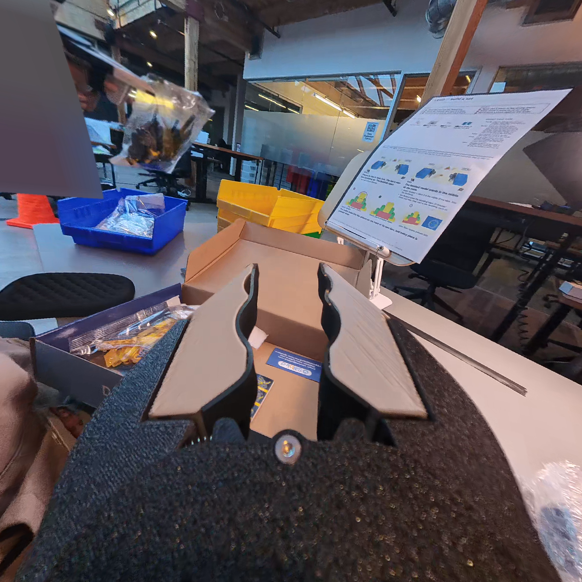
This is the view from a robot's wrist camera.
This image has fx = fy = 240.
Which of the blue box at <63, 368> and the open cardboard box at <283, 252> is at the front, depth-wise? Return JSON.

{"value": "blue box"}

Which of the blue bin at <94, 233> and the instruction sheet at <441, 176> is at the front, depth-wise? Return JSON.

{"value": "instruction sheet"}

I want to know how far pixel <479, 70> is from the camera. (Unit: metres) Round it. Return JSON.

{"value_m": 2.90}

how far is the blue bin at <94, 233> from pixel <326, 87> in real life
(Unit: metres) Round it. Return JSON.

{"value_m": 5.35}

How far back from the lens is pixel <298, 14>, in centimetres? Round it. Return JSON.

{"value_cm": 432}

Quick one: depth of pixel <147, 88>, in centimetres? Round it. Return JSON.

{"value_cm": 46}

